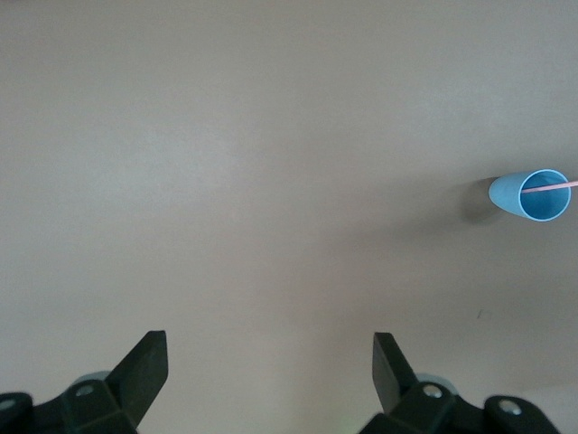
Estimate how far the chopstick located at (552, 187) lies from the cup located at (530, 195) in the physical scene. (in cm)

6.5 cm

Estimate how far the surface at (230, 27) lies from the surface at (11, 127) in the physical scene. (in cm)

42.1 cm

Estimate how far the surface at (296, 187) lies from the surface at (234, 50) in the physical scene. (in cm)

25.4 cm

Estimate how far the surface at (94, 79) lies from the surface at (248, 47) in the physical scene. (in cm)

27.0 cm

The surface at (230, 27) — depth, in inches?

22.9 in

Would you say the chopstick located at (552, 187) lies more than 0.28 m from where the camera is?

yes

